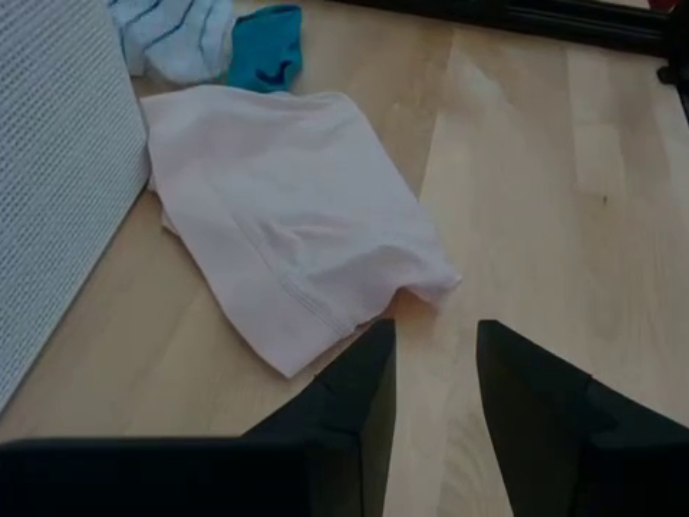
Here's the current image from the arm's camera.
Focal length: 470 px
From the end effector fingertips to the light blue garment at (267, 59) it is forty-two centimetres.
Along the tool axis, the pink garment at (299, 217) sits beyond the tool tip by twenty-one centimetres.
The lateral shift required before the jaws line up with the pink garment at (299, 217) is eight centimetres left.
